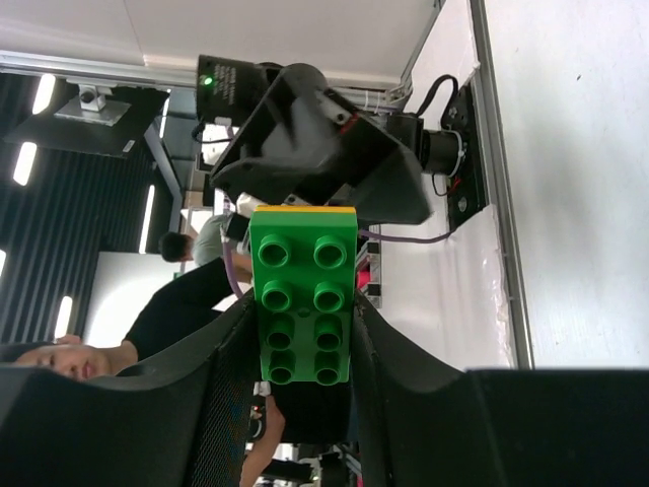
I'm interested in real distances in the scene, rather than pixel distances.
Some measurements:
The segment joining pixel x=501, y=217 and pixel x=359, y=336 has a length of forty-three centimetres.
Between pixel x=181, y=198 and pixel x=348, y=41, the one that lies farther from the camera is pixel x=181, y=198.
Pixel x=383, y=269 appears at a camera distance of ninety-six centimetres.
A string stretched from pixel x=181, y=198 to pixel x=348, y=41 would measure four hundred eighteen centimetres.
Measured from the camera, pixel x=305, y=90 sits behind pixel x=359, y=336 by thirteen centimetres.
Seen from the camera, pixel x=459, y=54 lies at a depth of sixty centimetres.
